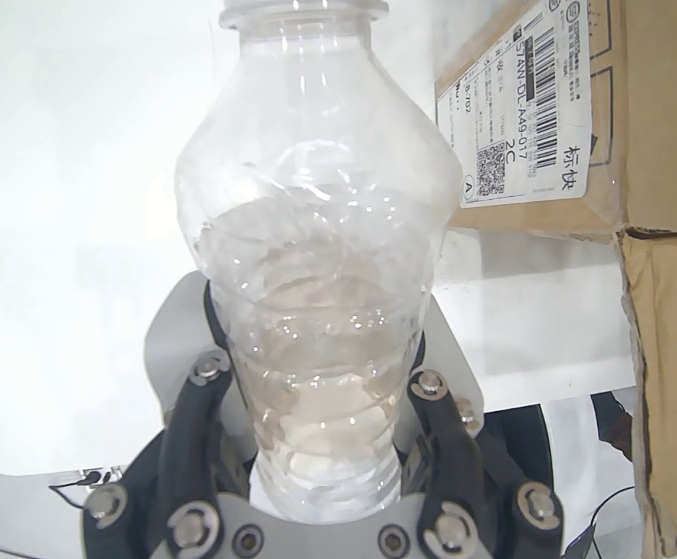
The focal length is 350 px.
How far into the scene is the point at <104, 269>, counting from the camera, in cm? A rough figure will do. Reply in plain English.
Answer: From the viewpoint of this photo, the point at <104, 269> is 25 centimetres away.
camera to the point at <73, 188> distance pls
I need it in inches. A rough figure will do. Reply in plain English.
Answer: The camera is separated from the point at <73, 188> by 10 inches.
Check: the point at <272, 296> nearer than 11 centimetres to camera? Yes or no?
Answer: Yes
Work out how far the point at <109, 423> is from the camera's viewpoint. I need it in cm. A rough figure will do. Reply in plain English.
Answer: Seen from the camera, the point at <109, 423> lies at a depth of 27 centimetres.
